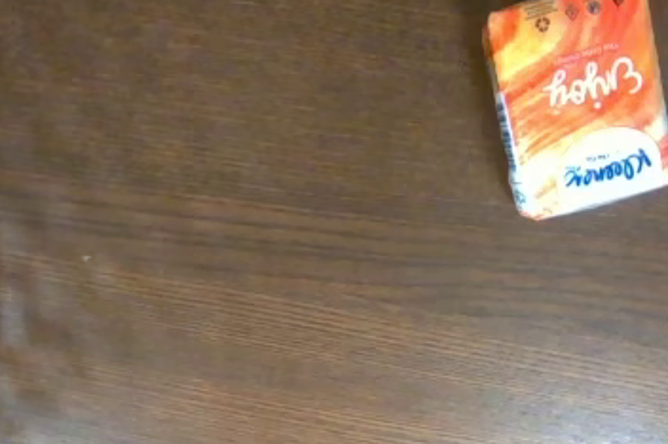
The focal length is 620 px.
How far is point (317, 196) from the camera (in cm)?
25.8
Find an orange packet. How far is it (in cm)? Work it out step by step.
Location: (570, 48)
Edges: (497, 112), (659, 80)
Apparent size = √((659 - 497)² + (112 - 80)²) = 165 px
Actual size ≈ 5.5 cm
Distance from the camera = focal length · actual size / apparent size = 620 · 5.5 / 165 = 20.7 cm
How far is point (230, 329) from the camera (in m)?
0.275
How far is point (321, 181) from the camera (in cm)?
25.6
